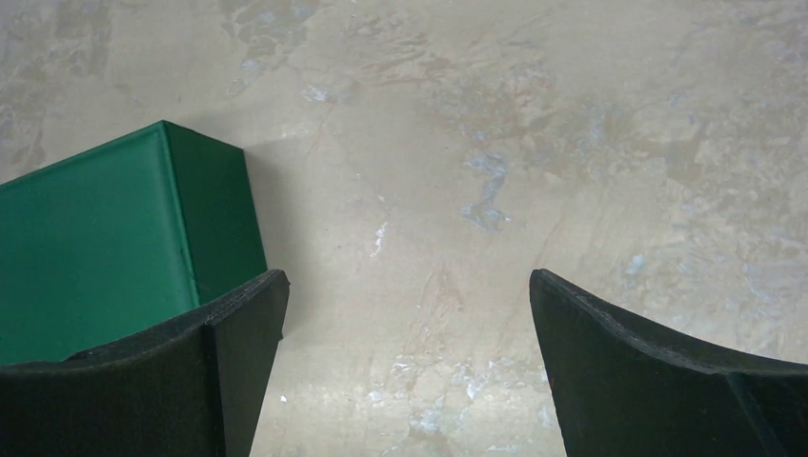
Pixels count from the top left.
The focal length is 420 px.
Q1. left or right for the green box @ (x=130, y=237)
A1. It's left for the green box.

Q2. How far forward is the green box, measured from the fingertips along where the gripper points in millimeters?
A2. 92 millimetres more.

